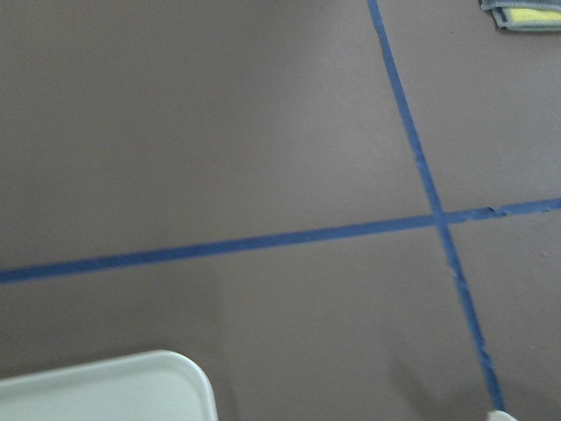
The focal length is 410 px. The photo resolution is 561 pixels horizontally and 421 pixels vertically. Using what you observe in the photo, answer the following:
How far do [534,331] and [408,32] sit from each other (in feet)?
0.968

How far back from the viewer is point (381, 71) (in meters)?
0.388

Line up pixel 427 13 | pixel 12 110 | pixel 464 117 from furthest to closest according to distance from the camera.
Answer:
1. pixel 427 13
2. pixel 464 117
3. pixel 12 110

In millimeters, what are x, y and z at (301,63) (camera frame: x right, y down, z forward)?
(19, -140, 384)

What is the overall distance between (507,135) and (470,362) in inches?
8.20

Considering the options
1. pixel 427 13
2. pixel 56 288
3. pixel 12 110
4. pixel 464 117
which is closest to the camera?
pixel 56 288

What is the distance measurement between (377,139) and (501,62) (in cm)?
16.3

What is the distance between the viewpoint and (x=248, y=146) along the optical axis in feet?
1.155

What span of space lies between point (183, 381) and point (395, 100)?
29.8 centimetres

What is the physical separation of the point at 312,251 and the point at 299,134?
0.105 meters

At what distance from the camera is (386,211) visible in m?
0.343

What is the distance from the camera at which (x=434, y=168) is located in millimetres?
359

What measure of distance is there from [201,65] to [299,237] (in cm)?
18.4

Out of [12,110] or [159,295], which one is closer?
[159,295]

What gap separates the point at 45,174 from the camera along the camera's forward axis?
1.081 ft

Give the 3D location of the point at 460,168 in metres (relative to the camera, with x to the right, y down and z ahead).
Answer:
(0.159, -0.039, 0.361)

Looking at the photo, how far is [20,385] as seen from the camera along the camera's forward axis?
276mm

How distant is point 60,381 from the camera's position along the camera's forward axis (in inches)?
11.03

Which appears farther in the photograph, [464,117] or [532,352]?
[464,117]

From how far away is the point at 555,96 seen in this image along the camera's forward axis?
15.60 inches

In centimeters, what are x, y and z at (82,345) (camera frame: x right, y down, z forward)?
(-14.2, 9.5, 29.2)

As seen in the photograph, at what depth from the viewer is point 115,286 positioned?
0.306m

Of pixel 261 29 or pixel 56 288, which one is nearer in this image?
pixel 56 288
